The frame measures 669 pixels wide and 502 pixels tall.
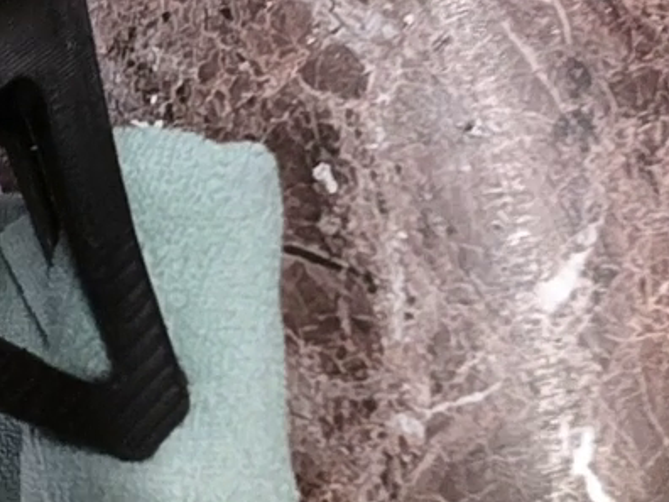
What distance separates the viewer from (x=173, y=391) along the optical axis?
97 millimetres

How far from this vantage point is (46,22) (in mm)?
65

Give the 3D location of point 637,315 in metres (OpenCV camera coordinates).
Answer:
(0.080, 0.017, 0.138)

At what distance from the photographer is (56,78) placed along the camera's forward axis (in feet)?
0.227

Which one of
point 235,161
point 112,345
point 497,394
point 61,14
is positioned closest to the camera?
point 61,14

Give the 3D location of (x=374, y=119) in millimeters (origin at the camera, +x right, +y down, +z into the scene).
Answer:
(10, -33, 144)

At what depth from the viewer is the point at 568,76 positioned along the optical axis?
147 mm

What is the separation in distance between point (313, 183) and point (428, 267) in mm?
35

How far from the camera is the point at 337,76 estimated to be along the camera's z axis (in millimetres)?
146

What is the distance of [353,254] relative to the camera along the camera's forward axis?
0.457 feet

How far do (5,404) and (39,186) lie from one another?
0.122 feet

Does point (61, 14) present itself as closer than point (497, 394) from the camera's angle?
Yes

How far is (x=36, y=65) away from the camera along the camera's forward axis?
0.066 metres

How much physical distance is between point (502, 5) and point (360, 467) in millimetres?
128

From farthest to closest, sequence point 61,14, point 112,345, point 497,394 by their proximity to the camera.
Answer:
point 497,394, point 112,345, point 61,14

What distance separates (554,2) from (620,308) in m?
0.088

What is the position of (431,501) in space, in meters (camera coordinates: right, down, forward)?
(0.024, 0.060, 0.130)

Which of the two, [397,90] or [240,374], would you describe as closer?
[240,374]

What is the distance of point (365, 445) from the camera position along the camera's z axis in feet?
0.434

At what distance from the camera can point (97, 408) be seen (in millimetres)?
86

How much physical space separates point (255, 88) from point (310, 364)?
7.1cm

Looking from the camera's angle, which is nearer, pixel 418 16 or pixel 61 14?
pixel 61 14

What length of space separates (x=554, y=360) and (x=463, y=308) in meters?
0.027
